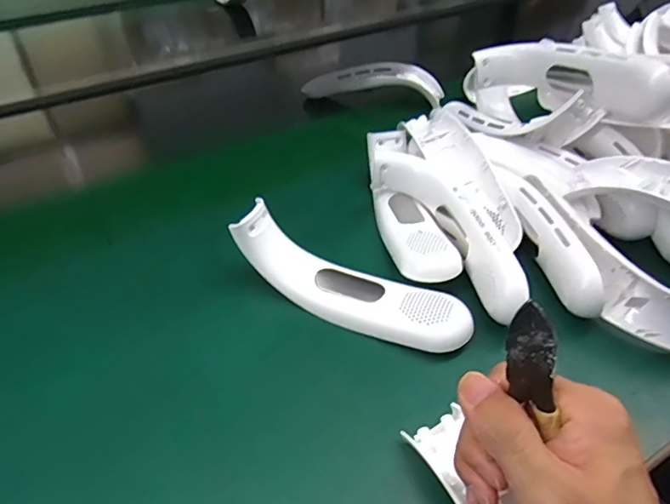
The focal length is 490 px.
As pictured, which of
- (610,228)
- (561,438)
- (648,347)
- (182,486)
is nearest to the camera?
(561,438)

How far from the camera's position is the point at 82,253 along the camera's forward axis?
0.49 m

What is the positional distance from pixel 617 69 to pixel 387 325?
30.0 centimetres

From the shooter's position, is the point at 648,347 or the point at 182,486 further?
the point at 648,347

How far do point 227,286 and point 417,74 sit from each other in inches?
16.99

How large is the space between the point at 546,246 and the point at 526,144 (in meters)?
0.14

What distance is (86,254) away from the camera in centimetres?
48.4

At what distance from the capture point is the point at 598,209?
1.420 ft

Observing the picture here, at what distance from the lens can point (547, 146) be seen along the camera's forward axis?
49.5 cm

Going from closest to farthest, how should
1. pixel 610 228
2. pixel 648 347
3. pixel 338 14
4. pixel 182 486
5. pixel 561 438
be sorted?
pixel 561 438
pixel 182 486
pixel 648 347
pixel 610 228
pixel 338 14

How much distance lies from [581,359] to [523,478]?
20.8cm

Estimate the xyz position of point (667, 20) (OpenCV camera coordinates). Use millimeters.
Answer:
(352, -245, 520)

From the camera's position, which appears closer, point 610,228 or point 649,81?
point 649,81

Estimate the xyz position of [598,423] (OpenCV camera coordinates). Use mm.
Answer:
(108, 70, 201)

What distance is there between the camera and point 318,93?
2.340ft

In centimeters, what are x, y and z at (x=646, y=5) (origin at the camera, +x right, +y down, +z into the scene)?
(64.3, -50.8, 101.3)

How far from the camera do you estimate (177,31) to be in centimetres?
170.7

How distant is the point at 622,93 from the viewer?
428 mm

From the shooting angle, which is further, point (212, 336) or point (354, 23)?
point (354, 23)

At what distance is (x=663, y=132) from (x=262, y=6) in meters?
1.77

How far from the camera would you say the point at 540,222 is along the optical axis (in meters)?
0.42

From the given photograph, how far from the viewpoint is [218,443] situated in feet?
1.09

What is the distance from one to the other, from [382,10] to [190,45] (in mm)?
854
